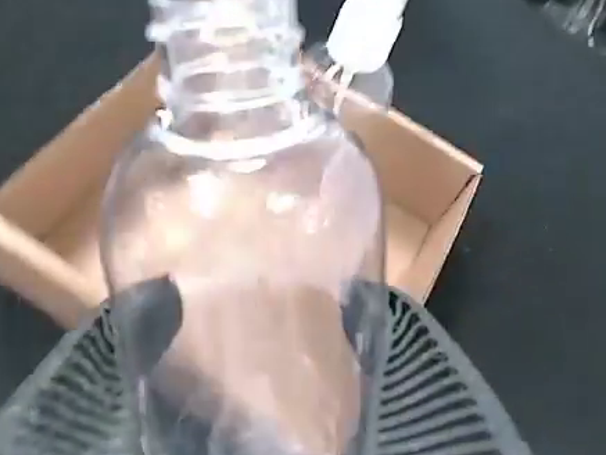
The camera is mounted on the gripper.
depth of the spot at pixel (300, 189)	8.7 centimeters
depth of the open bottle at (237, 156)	8.4 centimeters
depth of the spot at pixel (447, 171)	28.9 centimeters
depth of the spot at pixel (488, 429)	8.9 centimeters
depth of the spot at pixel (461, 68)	37.2 centimeters
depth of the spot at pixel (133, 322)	9.5 centimeters
